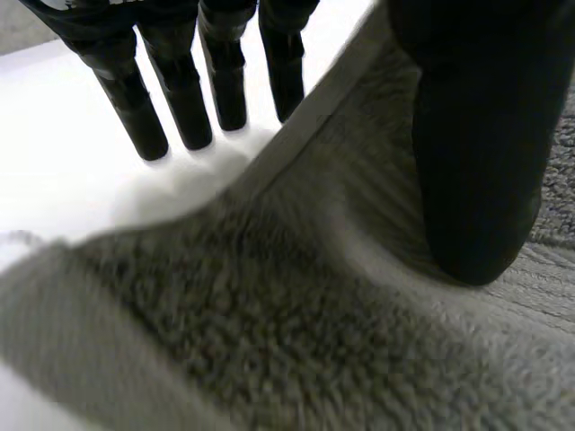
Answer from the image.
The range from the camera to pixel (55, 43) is 21 inches.
